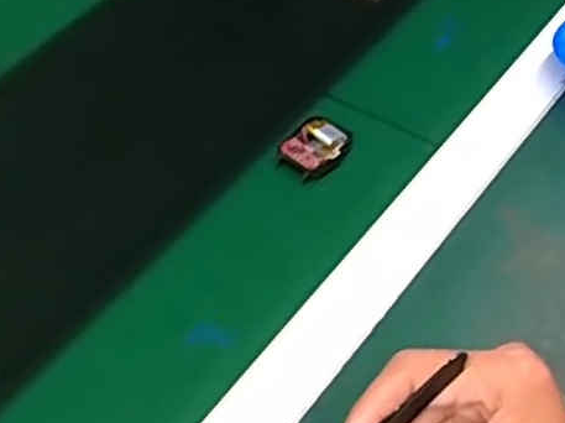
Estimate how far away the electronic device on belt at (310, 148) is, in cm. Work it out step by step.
Opposite edges: (340, 125), (294, 171)
True span ≈ 4.2 cm
Apparent span = √((340 − 294)² + (171 − 125)²) = 65 px
Focal length ≈ 830 px
Depth = focal length × true span / apparent span = 830 × 4.2 / 65 = 53.6 cm
